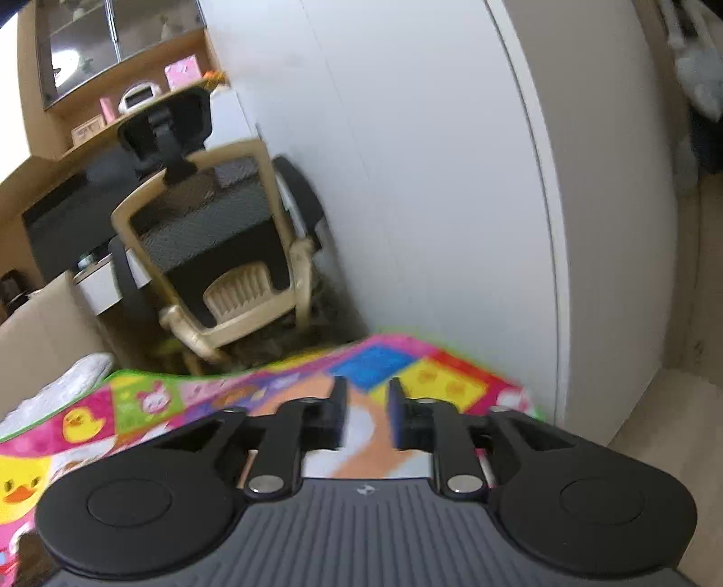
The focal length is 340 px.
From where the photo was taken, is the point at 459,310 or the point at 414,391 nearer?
the point at 414,391

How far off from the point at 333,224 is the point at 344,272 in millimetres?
168

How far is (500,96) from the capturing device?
264mm

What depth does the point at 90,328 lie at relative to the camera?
3.171 feet

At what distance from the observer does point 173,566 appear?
0.032 metres

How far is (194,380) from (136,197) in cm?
48.1

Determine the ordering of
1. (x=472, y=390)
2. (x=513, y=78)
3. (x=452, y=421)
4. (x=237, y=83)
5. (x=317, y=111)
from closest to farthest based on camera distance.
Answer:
(x=452, y=421), (x=513, y=78), (x=472, y=390), (x=317, y=111), (x=237, y=83)

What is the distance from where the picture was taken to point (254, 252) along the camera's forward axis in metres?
0.900

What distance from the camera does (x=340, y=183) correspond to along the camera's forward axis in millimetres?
716

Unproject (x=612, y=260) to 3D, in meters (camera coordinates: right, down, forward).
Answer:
(0.318, -0.061, 0.348)

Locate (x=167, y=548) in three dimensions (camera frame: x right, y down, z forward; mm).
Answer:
(-31, 37, 35)

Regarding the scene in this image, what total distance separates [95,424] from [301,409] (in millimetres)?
832

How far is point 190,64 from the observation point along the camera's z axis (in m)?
1.147

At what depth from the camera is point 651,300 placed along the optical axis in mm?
467

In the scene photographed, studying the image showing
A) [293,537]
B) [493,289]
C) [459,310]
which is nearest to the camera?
[293,537]

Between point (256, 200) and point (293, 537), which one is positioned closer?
point (293, 537)

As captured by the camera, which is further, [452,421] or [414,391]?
[414,391]

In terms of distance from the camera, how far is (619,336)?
418 mm

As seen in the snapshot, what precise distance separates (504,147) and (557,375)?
0.293 metres

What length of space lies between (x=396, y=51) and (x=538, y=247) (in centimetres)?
30.0

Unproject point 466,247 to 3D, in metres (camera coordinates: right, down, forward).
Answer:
(0.139, -0.084, 0.450)

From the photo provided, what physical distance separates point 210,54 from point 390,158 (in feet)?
4.799

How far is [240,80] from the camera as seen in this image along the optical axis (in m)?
0.990
